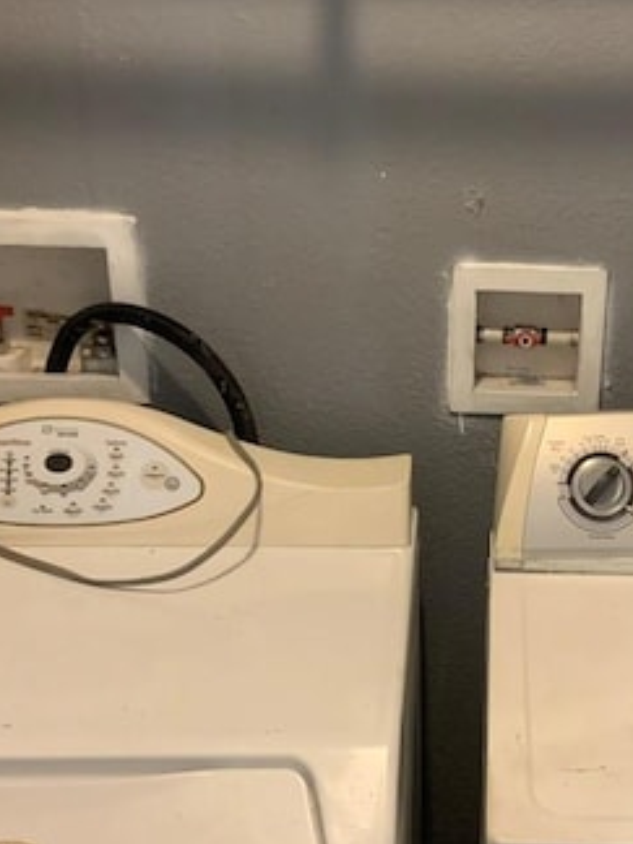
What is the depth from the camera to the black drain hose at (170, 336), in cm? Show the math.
Opposite edges: (46, 357), (258, 432)
Physical size across the line of sight ≈ 21.9 cm
Size in pixels = √((258 - 46)² + (432 - 357)²) = 225 px
Focal length ≈ 1280 px
Distance from the camera = focal length · physical size / size in pixels = 1280 · 21.9 / 225 = 124.6 cm
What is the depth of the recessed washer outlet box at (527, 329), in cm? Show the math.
Opposite edges: (445, 339), (607, 339)
Physical size across the line of sight ≈ 16.6 cm
Size in pixels = 607 - 445 = 162 px
Distance from the camera = focal length · physical size / size in pixels = 1280 · 16.6 / 162 = 131.2 cm
